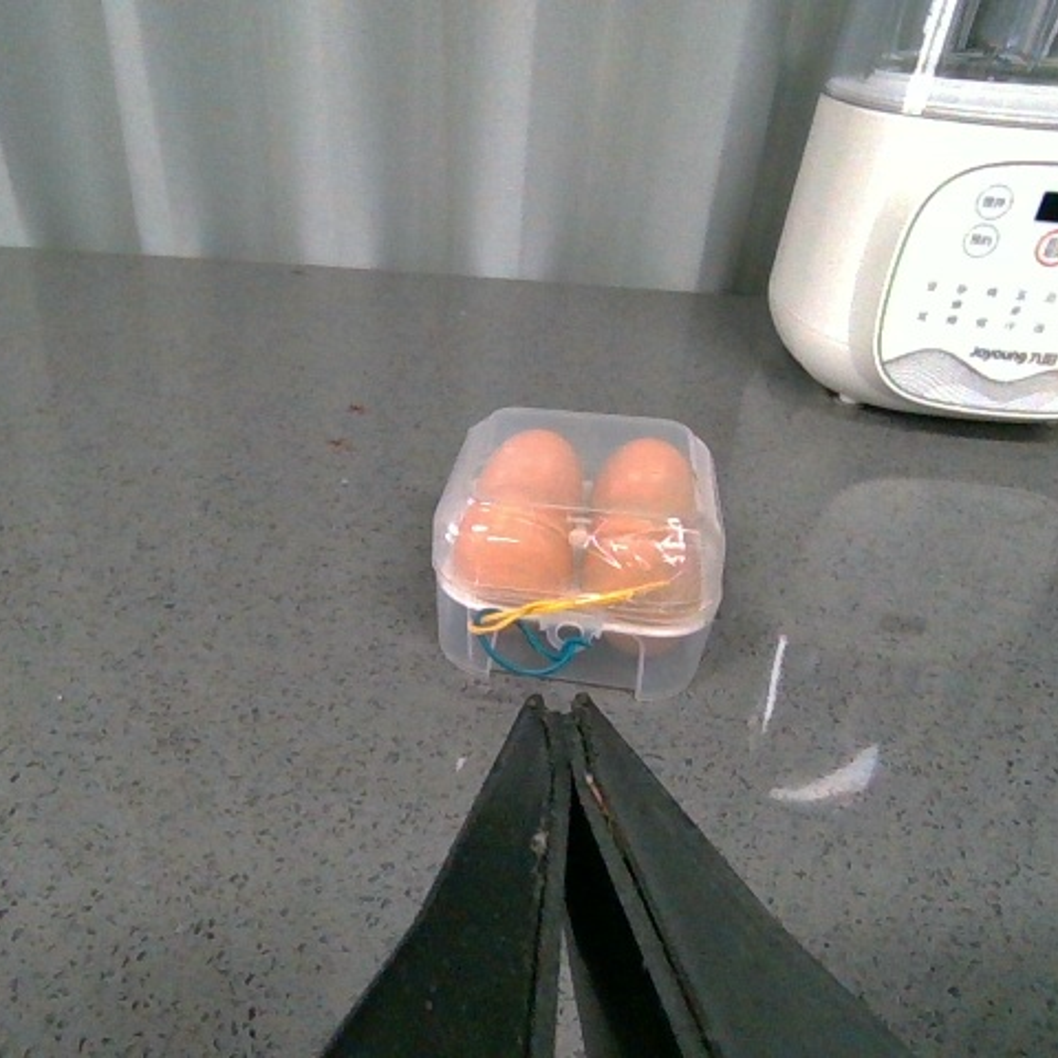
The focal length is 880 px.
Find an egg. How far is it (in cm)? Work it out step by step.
Location: (646, 479)
Opposite edges: (600, 473), (692, 480)
Apparent span = sqrt((692 - 600)^2 + (480 - 473)^2) = 92 px
True span ≈ 3.4 cm
Depth = focal length * true span / apparent span = 880 * 3.4 / 92 = 32.5 cm
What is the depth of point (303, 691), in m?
0.299
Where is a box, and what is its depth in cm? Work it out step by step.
Location: (578, 523)
Opposite edges: (435, 540), (722, 565)
Apparent span = sqrt((722 - 435)^2 + (565 - 540)^2) = 288 px
True span ≈ 9.5 cm
Depth = focal length * true span / apparent span = 880 * 9.5 / 288 = 29.0 cm
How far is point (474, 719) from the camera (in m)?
0.293
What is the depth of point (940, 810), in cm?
26.8
